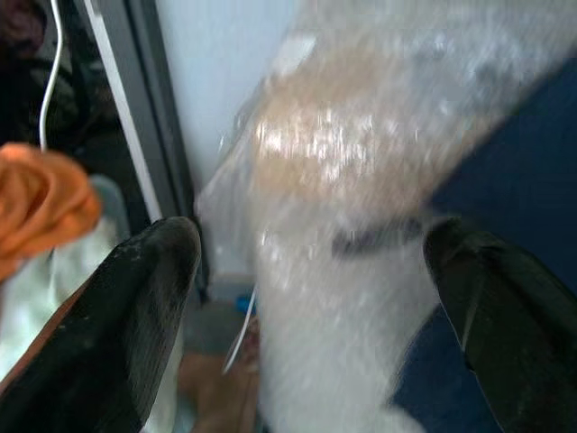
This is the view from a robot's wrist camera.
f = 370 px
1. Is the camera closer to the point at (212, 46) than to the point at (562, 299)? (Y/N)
N.
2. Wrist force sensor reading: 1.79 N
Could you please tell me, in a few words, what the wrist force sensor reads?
It reads 1.79 N.
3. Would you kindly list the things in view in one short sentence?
I can see shiny clear plastic wrapping, an orange cloth, pale fabric, thin white cables, something dark blue, and two dark gripper fingers.
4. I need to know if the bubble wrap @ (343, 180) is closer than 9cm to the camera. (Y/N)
N.
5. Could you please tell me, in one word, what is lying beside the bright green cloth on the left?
Orange, not green.
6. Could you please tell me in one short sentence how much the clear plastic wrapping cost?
I'm sorry, but the photo can't show what the plastic wrapping cost.
